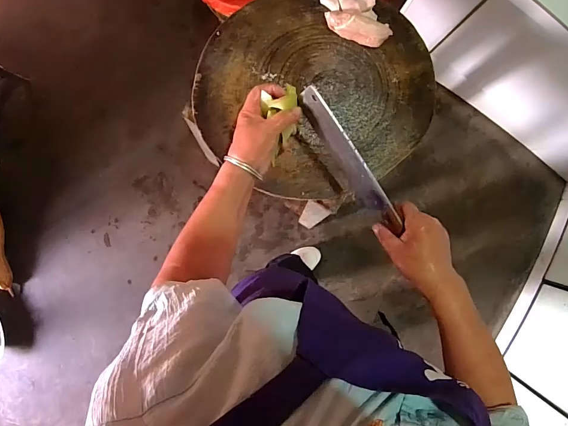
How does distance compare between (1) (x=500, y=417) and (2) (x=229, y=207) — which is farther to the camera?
(2) (x=229, y=207)

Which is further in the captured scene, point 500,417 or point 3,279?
point 3,279

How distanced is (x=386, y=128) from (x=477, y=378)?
15.89 inches

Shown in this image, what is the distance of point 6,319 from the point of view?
1.304 m

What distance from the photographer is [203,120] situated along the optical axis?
0.567 m

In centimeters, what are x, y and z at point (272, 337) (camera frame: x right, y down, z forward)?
(-0.9, 9.1, 26.0)

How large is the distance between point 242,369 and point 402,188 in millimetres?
1333

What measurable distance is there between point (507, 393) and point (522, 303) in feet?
4.186

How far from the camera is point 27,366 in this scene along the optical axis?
137.1 cm

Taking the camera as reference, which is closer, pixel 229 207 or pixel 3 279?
pixel 229 207

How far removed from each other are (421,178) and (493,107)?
42.4 cm

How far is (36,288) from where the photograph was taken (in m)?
1.332

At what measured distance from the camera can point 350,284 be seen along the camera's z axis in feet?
4.678

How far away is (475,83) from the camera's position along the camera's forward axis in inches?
45.78

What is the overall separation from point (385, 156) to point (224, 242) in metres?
0.297

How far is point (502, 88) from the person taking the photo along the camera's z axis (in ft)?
3.581

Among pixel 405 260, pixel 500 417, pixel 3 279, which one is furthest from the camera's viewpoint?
pixel 3 279

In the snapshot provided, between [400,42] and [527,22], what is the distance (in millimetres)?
469

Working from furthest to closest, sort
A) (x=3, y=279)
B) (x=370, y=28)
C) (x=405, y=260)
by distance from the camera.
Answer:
(x=3, y=279)
(x=370, y=28)
(x=405, y=260)

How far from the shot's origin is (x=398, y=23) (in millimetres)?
577

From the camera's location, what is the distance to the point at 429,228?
1.417 feet

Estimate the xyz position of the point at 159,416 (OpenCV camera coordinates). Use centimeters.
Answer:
(-7.5, 12.4, 19.0)

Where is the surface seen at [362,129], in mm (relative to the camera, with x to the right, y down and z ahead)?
(126, -133, 575)
